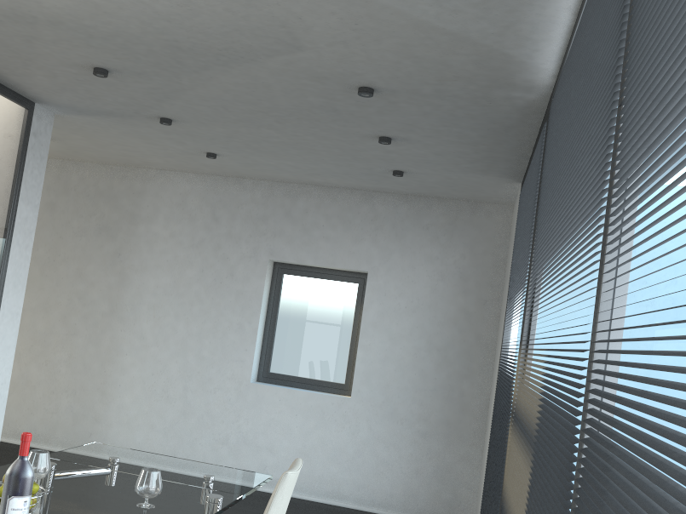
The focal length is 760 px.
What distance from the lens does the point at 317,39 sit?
329cm

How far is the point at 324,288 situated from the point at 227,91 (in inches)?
114

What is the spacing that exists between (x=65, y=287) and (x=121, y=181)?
1.12m

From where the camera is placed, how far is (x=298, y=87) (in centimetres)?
398

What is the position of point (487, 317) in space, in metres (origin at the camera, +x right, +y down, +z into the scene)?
(1.20, 0.51, 6.33)

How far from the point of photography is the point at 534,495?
2.10 metres

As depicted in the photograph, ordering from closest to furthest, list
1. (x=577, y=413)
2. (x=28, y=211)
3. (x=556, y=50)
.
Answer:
(x=577, y=413), (x=556, y=50), (x=28, y=211)

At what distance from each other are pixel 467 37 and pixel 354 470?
4265 millimetres

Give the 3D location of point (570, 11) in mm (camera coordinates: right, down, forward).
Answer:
(804, -870, 2733)

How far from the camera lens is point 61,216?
7067mm

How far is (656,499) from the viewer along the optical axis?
87 centimetres

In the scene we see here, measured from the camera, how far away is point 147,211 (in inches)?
273

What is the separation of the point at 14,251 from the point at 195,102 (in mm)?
1668

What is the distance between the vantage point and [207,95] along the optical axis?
436cm

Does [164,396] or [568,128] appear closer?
[568,128]

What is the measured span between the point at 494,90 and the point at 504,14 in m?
0.85

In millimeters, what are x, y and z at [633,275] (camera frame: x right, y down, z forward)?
(453, 29, 1200)

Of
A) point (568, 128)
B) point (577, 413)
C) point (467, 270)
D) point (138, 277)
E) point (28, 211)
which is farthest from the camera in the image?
point (138, 277)

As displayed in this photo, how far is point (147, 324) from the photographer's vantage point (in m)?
6.80

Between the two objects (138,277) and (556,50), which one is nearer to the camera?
(556,50)

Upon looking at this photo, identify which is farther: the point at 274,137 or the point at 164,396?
the point at 164,396

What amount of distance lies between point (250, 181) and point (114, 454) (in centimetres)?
368

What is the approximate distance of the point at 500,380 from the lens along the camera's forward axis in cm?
478
